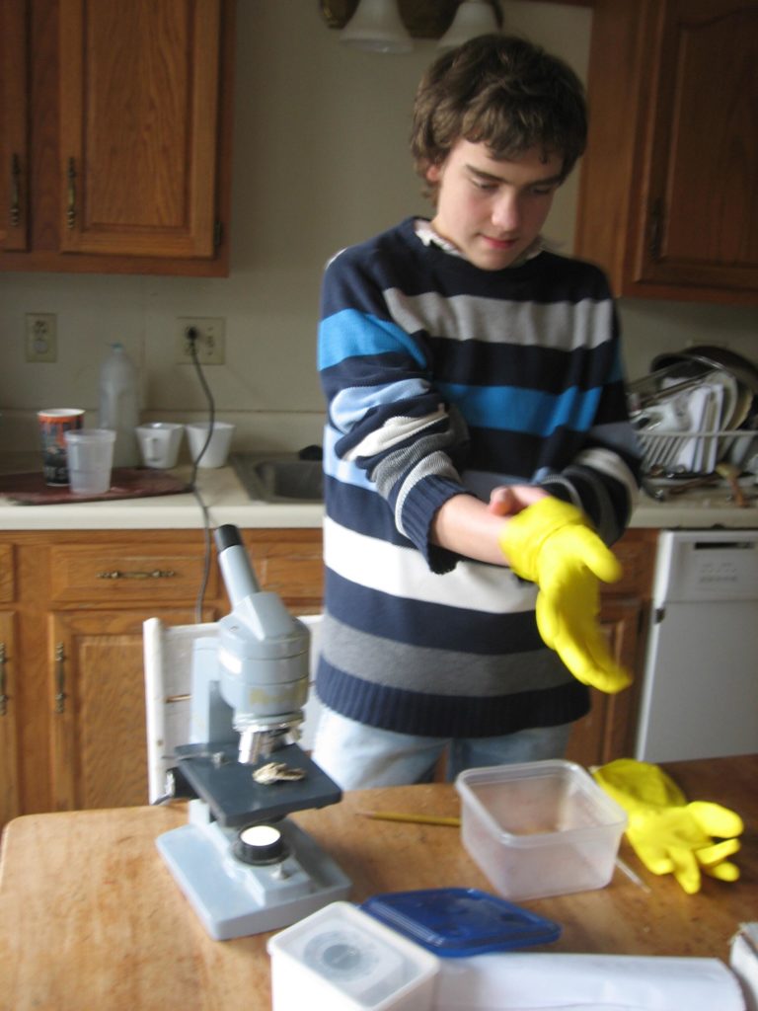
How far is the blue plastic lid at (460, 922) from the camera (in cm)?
79.2
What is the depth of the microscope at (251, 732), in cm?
84.5
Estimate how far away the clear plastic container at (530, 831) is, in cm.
93.0
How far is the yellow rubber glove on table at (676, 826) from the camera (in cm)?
95.8
